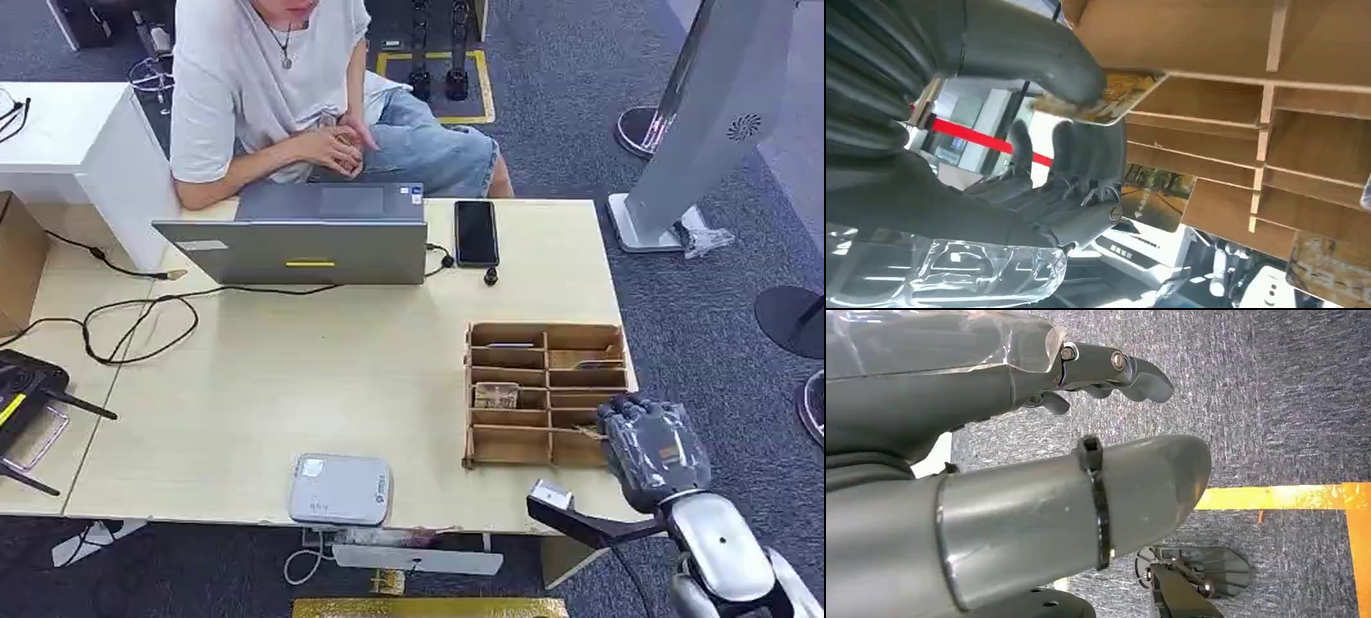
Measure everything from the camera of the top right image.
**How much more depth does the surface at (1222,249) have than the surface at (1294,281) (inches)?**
73.1 inches

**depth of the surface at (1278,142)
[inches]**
5.3 inches

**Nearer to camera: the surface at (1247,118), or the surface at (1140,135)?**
The surface at (1247,118)

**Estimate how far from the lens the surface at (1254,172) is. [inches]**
6.1 inches

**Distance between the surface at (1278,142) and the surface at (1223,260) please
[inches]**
83.0 inches

